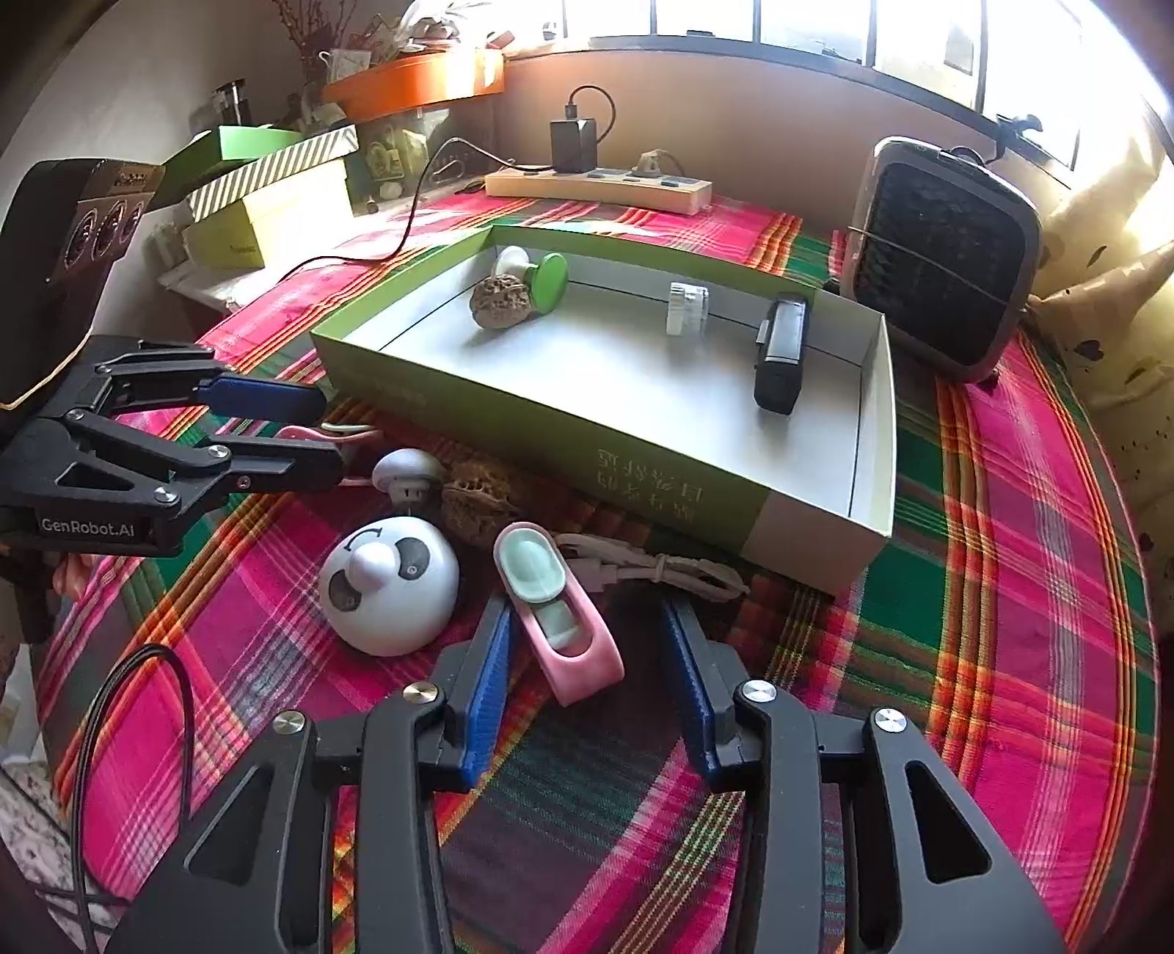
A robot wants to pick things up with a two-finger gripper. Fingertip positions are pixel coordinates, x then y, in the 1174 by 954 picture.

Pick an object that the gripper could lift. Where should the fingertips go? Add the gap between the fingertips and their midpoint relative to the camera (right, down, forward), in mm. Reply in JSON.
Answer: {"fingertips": [[720, 359], [824, 412]], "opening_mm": 53, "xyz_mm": [83, -48, 184]}

